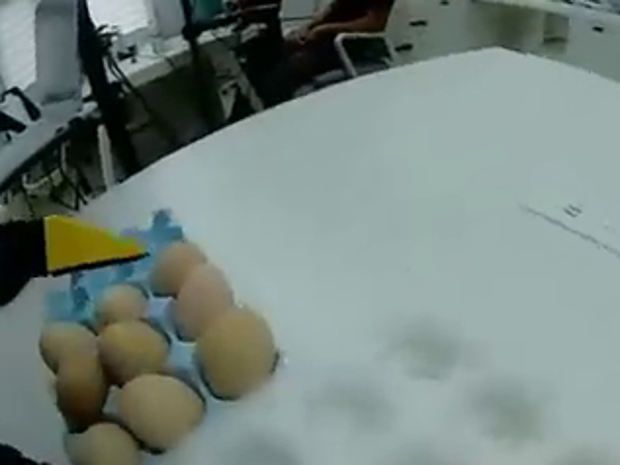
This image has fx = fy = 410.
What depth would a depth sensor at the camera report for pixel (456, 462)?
About 14.5 cm.
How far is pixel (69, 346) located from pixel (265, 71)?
About 193.9 cm.
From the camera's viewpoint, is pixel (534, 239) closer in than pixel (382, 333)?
No.
